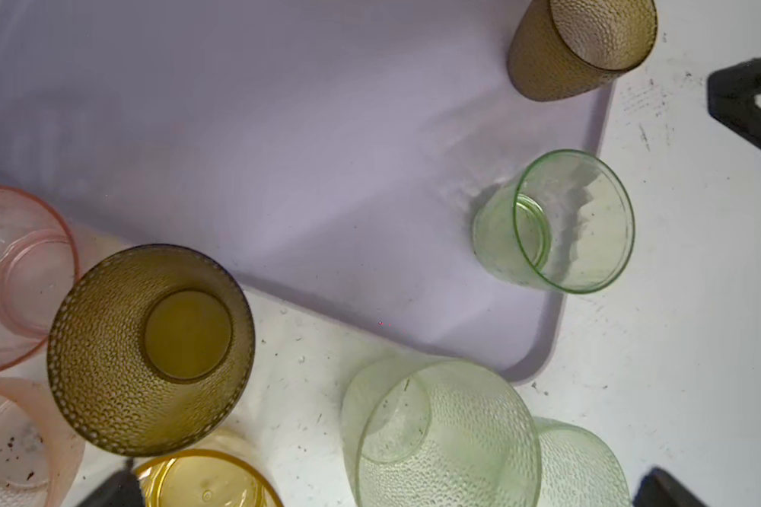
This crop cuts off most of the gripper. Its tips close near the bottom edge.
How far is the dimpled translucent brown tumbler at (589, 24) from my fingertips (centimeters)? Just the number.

34.1

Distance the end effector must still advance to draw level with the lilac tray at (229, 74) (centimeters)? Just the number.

26.5

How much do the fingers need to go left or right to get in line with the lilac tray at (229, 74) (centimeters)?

left 9.5

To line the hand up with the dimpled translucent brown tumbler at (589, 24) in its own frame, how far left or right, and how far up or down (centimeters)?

right 14.6, up 3.0

